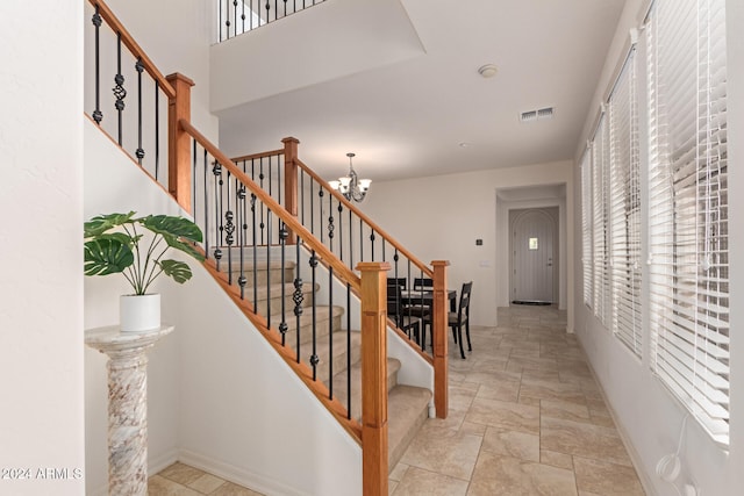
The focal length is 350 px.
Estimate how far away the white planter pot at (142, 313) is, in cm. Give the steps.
Edges: (119, 313), (161, 313)
True size ~ 17.9 cm
Size in the image = 161 - 119 = 42 px
Distance = focal length * true size / size in the image = 350 * 17.9 / 42 = 149.2 cm
